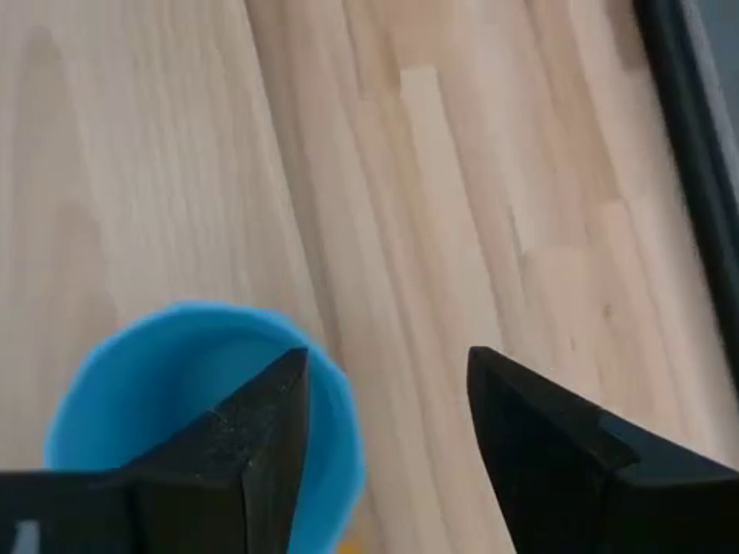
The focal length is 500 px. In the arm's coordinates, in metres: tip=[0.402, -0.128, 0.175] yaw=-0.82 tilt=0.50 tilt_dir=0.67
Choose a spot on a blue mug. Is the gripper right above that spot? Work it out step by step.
Blue mug: at (120, 407)
Where the gripper would land: (350, 354)
Error right in the image: about -0.081 m
Error up in the image: about -0.017 m
Image right, in the arm's axes = (cos(yaw), sin(yaw)) = (cos(-0.82), sin(-0.82)) = (0.682, -0.731)
Image up, in the arm's axes = (-sin(yaw), cos(yaw)) = (0.731, 0.682)
Move = error right * image right + error up * image up = -0.081 * (0.682, -0.731) + (-0.017) * (0.731, 0.682) = (-0.068, 0.048) m
New position = tip + move = (0.402, -0.128) + (-0.068, 0.048) = (0.334, -0.080) m
Length of the move = sqrt((-0.068)^2 + 0.048^2) = 0.083 m
Lined up (within 0.02 m)? 0.083 >= 0.02, so no
